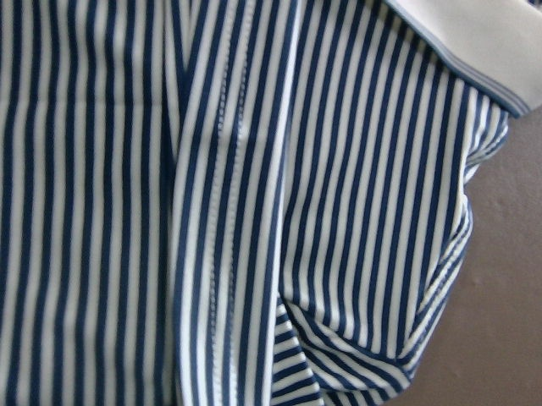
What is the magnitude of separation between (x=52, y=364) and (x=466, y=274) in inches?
6.39

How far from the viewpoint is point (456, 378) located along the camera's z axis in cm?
16.9

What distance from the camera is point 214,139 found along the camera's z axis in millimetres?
132

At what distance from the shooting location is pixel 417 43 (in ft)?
0.494

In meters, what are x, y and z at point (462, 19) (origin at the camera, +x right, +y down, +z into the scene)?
(0.072, -0.070, 0.148)

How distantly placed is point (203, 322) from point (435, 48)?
129mm

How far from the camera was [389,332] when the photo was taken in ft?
0.492

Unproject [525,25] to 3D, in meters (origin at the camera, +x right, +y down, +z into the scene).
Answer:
(0.098, -0.068, 0.150)

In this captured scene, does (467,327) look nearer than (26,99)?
No

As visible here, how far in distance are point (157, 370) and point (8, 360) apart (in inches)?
1.88

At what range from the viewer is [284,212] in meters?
0.146

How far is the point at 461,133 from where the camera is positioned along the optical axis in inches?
5.77

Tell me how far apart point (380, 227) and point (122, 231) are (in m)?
0.093

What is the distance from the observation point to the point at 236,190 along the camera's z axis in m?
0.133

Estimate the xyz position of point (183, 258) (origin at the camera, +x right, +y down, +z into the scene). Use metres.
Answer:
(-0.030, 0.019, 0.131)

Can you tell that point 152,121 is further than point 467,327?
No

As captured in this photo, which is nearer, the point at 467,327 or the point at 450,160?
the point at 450,160

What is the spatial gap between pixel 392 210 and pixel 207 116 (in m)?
0.077

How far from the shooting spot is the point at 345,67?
0.147 m

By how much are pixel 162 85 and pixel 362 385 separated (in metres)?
0.132

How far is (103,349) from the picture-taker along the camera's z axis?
13.3 centimetres
